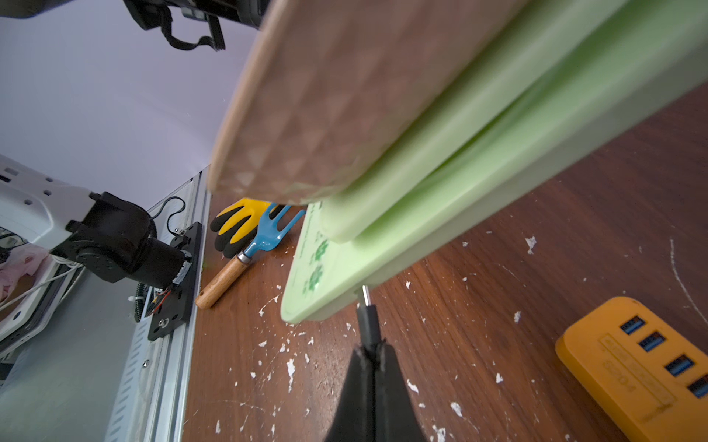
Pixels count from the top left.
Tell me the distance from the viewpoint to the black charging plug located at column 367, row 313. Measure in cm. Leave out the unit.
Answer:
9.4
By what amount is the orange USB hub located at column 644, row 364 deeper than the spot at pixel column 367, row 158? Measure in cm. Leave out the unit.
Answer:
6.1
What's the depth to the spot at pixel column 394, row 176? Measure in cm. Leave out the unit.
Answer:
6.6
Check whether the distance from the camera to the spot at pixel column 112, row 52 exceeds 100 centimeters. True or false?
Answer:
false
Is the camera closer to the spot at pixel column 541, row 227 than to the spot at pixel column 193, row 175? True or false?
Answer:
true
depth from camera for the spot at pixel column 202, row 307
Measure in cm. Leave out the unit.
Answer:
35.1
